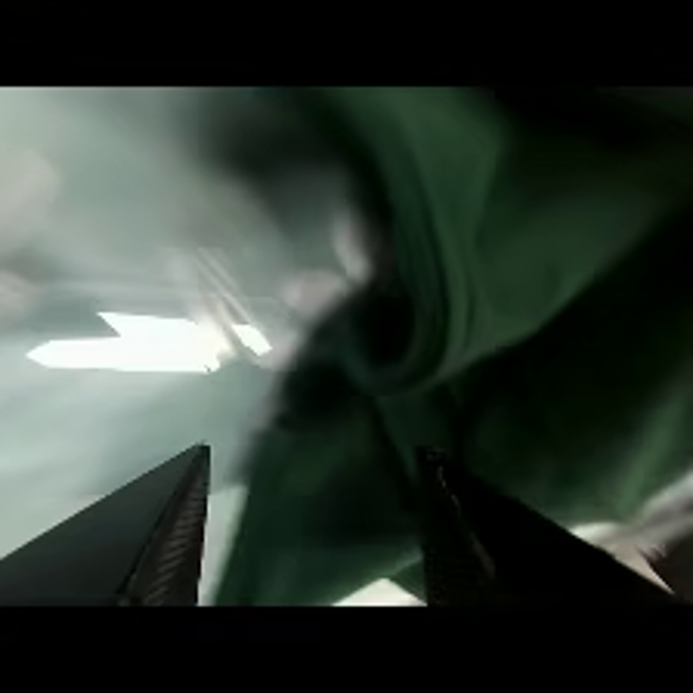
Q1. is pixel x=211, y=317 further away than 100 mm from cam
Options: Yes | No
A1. Yes

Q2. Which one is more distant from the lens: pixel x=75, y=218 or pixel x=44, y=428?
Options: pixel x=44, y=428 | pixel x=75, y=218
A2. pixel x=44, y=428

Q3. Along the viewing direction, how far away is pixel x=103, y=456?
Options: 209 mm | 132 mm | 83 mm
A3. 209 mm

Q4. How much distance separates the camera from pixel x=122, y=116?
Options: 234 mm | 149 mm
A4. 149 mm

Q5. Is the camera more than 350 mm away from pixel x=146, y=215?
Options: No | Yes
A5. No

